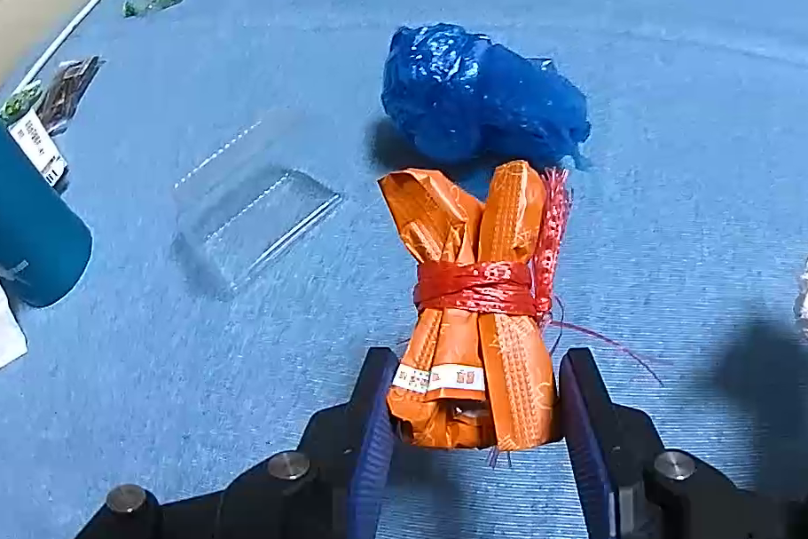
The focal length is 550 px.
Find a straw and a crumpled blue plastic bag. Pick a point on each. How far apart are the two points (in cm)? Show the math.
Straw: pixel (77, 19), depth ≈ 45.9 cm
Crumpled blue plastic bag: pixel (480, 95), depth ≈ 23.7 cm
Gap in the image plane ≈ 47.8 cm
Depth gap = 45.9 − 23.7 = 22.2 cm
Straight-line distance = √(gap in the image plane² + depth gap²) = √(47.8² + 22.2²) = 52.7 cm
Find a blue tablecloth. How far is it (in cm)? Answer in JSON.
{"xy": [697, 77], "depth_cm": 31.3}
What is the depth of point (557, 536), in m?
0.170
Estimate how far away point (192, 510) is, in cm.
6.9
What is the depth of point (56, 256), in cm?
23.6
